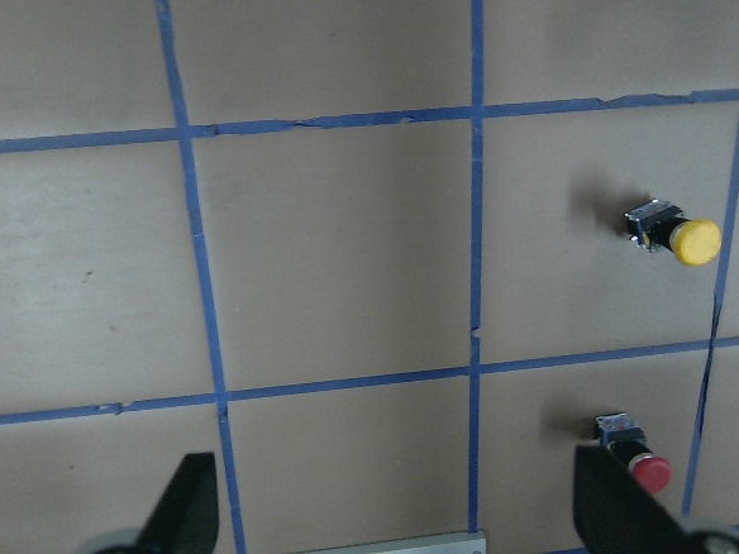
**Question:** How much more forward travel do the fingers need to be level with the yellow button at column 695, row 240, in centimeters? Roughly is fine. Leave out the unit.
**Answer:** 31

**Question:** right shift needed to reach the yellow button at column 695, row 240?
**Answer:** yes

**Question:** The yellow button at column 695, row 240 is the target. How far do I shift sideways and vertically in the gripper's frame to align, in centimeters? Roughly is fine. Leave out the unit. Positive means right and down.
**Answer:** 26, -3

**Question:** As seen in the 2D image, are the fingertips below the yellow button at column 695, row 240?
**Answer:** yes

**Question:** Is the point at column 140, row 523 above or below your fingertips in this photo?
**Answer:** below

